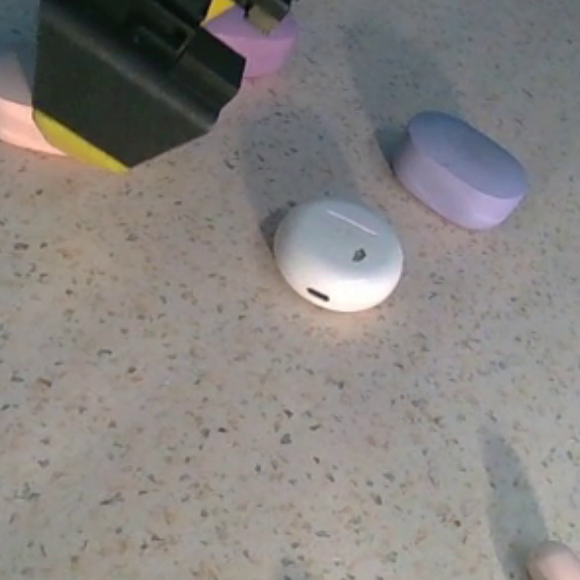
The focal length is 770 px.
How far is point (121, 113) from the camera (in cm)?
23.4
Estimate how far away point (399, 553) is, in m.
0.23
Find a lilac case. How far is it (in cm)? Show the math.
Location: (458, 168)
Opposite edges: (402, 133), (512, 210)
Span in pixels = sqrt((512 - 402)^2 + (210 - 133)^2) = 134 px
Real span ≈ 5.7 cm
Depth = focal length * real span / span in pixels = 770 * 5.7 / 134 = 32.8 cm
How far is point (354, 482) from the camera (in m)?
0.25
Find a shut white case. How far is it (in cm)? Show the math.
Location: (338, 253)
Opposite edges: (279, 225), (397, 284)
Span in pixels = sqrt((397 - 279)^2 + (284 - 225)^2) = 132 px
Real span ≈ 4.9 cm
Depth = focal length * real span / span in pixels = 770 * 4.9 / 132 = 28.6 cm
